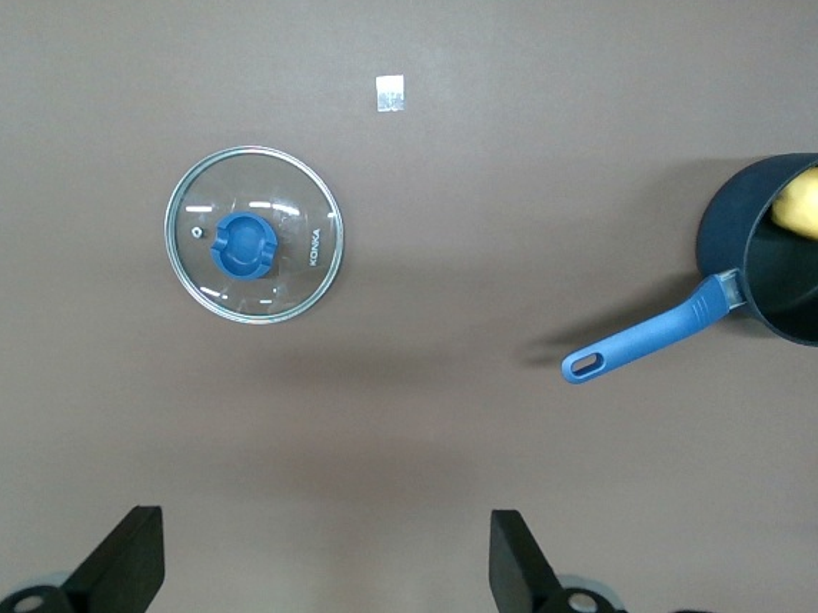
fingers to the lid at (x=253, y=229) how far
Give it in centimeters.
Something like 36.1 cm.
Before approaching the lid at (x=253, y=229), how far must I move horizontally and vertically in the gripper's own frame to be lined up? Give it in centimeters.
Move the gripper 8.8 cm to the left and 10.5 cm up.
